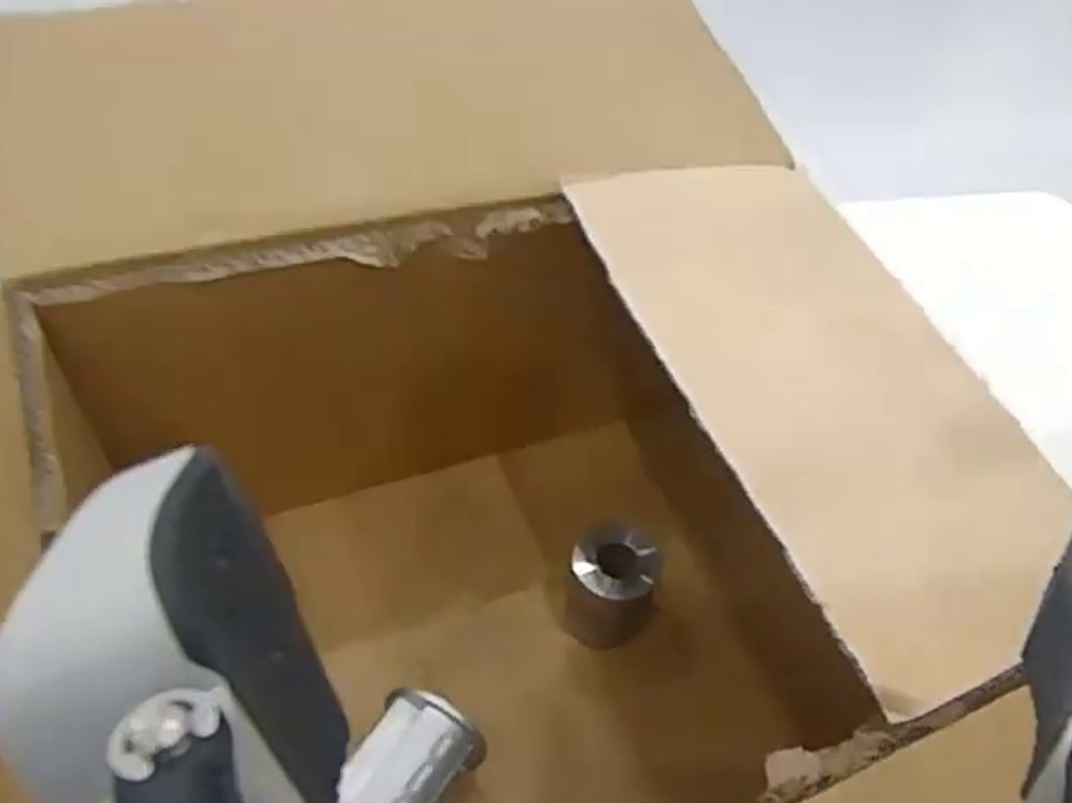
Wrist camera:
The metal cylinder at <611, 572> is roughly 3.8 cm across.
